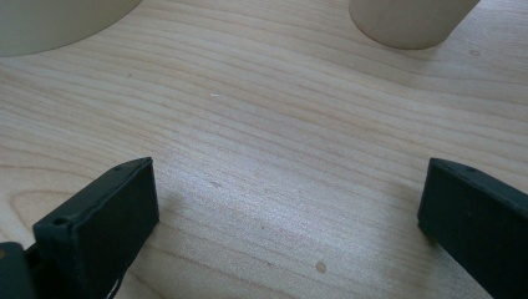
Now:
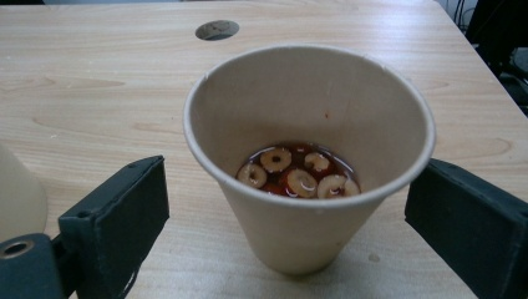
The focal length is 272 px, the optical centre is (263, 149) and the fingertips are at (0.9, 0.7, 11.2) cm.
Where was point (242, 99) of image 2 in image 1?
out of view
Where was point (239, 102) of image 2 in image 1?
out of view
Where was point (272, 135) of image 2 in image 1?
out of view
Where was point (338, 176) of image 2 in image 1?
out of view
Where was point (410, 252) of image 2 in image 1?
[512, 56]
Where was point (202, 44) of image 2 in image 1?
out of view
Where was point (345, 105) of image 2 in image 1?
out of view
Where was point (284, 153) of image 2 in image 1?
out of view
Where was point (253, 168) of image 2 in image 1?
out of view
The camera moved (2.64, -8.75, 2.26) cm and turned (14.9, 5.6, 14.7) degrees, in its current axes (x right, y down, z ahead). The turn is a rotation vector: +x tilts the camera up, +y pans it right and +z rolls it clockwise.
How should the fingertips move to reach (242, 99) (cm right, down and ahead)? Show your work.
In image 1: out of view, so can't triangulate
Depth ~ 11.9 cm
Right of the camera = (x - centre x) * depth / focal length = (242 - 263) * 11.9 / 272 = -0.9 cm
Down from the camera = (y - centre y) * depth / focal length = (99 - 149) * 11.9 / 272 = -2.2 cm
From the fingertips = (right, down, depth) - fingertips = (-0.9, -2.2, 11.9) - (0.9, 0.7, 11.2) = (-1.8, -2.9, 0.7) cm
Would closing now pinch that exact spot? no
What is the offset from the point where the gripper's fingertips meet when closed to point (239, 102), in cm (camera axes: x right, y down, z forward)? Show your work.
In image 1: out of view, so can't triangulate
Depth ~ 12.0 cm
Right of the camera = (x - centre x) * depth / focal length = (239 - 263) * 12.0 / 272 = -1.1 cm
Down from the camera = (y - centre y) * depth / focal length = (102 - 149) * 12.0 / 272 = -2.1 cm
From the fingertips = (right, down, depth) - fingertips = (-1.1, -2.1, 12.0) - (0.9, 0.7, 11.2) = (-2.0, -2.8, 0.8) cm
Would closing now pinch that exact spot? no
